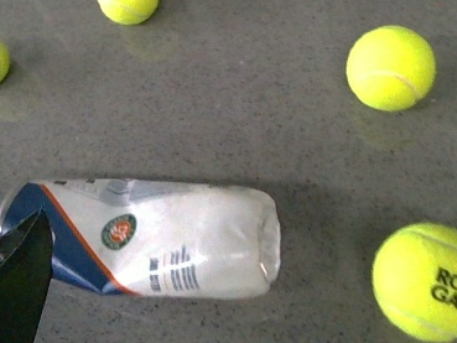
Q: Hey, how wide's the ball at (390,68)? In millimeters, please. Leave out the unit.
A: 66
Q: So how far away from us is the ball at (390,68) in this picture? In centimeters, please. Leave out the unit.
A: 37.1
